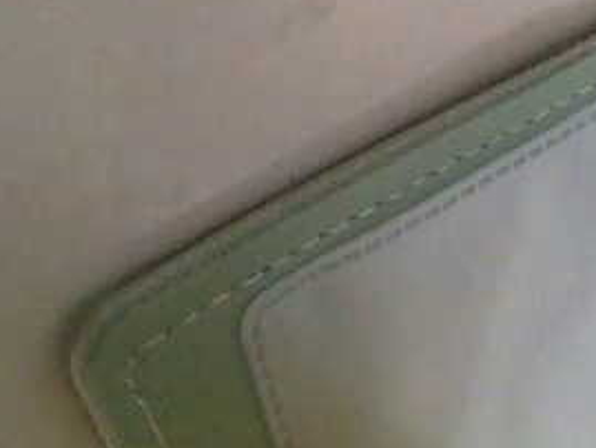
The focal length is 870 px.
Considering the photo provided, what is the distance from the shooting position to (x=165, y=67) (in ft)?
0.211

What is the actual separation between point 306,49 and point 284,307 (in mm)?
22

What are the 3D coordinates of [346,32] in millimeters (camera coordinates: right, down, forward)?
(4, -16, 72)

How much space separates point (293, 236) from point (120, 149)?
0.056ft

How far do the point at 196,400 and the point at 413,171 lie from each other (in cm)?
2.8

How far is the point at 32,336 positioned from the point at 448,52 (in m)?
0.043

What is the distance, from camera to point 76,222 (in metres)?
0.064

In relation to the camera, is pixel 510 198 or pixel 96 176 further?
pixel 510 198

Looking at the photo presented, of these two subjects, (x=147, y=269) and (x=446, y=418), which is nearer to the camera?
(x=147, y=269)

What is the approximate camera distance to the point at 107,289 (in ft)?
0.219

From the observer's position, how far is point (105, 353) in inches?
2.66

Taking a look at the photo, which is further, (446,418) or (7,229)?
(446,418)

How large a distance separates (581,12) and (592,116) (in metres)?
0.011

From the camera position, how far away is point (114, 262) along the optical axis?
0.066 metres

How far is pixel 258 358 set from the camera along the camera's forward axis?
0.076 m

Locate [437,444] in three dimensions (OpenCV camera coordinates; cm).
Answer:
(1.5, 2.4, 9.3)

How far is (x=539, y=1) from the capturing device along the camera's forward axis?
8.5 centimetres

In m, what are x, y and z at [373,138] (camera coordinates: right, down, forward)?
(0.007, -0.008, 0.078)

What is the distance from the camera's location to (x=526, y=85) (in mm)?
85

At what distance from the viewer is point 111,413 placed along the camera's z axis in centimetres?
7.0
